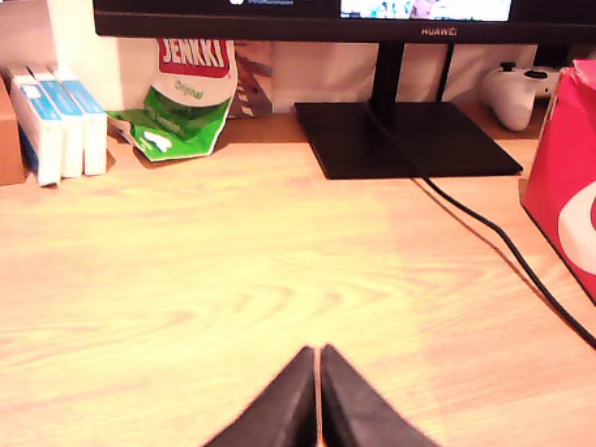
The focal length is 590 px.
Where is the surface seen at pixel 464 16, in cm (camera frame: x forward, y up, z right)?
(50.3, 17.5, 14.1)

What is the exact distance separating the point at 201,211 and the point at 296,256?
3.67 inches

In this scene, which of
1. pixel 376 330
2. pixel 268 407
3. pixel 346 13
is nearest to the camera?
pixel 268 407

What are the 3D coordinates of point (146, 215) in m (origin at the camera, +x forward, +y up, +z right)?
(0.448, 0.006, -0.114)

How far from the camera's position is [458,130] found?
62.1 centimetres

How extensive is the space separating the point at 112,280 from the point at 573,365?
0.278 m

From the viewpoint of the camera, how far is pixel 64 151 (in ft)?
1.587

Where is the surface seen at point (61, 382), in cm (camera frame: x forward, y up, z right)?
(29.6, -8.0, -11.8)

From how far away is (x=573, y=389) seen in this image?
1.030 feet

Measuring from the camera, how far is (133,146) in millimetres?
558

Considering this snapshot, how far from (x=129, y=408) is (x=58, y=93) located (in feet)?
1.108

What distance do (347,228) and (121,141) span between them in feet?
0.824

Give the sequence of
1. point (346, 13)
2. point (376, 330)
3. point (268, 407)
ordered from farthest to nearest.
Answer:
point (346, 13) > point (376, 330) > point (268, 407)

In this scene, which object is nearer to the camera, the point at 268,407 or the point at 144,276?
the point at 268,407

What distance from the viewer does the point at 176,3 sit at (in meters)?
0.473

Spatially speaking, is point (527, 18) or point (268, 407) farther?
point (527, 18)

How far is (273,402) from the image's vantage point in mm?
102

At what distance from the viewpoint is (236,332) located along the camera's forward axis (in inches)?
13.21

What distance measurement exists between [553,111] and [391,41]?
14.5 cm

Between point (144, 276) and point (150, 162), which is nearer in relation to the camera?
point (144, 276)

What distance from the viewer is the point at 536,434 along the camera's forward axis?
285 mm

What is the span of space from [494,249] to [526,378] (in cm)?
13.4

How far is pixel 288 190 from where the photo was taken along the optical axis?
0.497 metres
